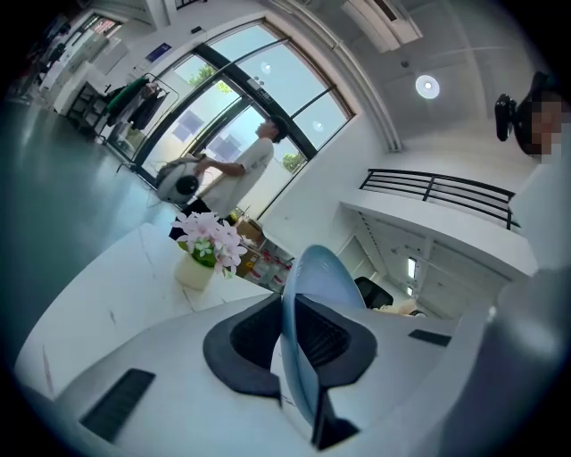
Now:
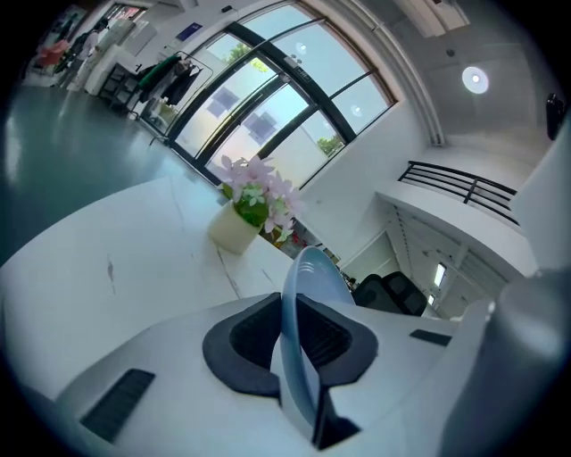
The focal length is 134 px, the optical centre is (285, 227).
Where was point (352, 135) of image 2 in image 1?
[313, 151]
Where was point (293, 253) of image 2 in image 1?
[266, 271]
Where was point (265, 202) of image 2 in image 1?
[212, 252]
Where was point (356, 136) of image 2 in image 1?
[317, 152]
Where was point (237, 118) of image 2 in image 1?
[202, 141]
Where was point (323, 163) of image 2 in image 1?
[287, 181]
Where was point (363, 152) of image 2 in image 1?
[325, 166]
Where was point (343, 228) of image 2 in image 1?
[313, 239]
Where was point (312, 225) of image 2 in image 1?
[283, 241]
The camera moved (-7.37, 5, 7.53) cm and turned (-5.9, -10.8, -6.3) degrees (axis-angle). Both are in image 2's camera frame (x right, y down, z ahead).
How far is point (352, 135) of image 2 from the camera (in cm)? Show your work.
In image 1: (313, 151)
Lens distortion: too large to triangulate
Depth ~ 218.1 cm
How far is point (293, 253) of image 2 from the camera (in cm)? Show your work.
In image 1: (266, 271)
Lens distortion: small
With the camera's turn undone = (266, 271) rotated by (5.9, 10.8, 6.3) degrees = (288, 255)
Shift in x = 288 - 293 = -5 px, too small to triangulate
Depth ~ 194.6 cm
